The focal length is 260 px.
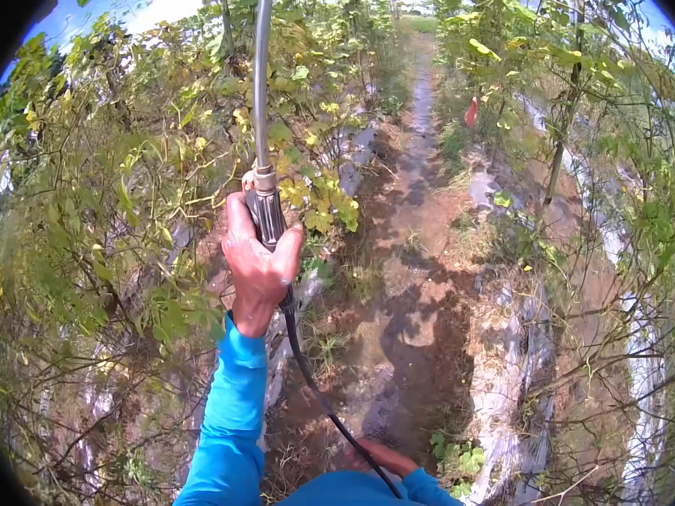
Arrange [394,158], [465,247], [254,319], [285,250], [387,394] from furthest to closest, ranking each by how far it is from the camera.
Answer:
[394,158] > [465,247] > [387,394] > [254,319] > [285,250]

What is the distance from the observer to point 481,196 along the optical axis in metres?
1.73

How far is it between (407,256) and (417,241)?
0.14m

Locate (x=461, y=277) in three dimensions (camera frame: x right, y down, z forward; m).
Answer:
(0.739, 0.142, 1.420)

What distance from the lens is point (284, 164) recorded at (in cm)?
101.1

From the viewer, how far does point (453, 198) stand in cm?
186.1

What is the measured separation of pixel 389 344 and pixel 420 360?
0.633ft

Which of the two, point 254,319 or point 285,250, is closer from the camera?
point 285,250

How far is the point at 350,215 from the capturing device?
1.42m

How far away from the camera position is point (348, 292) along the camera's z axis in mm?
1506

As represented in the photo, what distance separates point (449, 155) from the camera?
2188mm

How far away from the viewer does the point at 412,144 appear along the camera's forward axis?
8.817 feet

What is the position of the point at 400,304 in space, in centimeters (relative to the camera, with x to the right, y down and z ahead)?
(37.1, 30.4, 148.1)

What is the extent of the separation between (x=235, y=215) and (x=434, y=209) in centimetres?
190.0

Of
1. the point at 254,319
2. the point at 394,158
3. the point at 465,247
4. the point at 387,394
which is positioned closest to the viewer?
the point at 254,319

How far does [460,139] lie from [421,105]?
1.71 metres

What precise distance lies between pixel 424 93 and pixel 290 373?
493.3cm

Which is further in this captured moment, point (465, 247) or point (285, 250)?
point (465, 247)

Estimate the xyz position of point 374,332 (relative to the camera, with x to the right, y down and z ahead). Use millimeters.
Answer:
(209, 452, 1423)

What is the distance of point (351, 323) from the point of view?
1.43 m

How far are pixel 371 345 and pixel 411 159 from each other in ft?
6.39

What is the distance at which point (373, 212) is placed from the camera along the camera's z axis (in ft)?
6.38
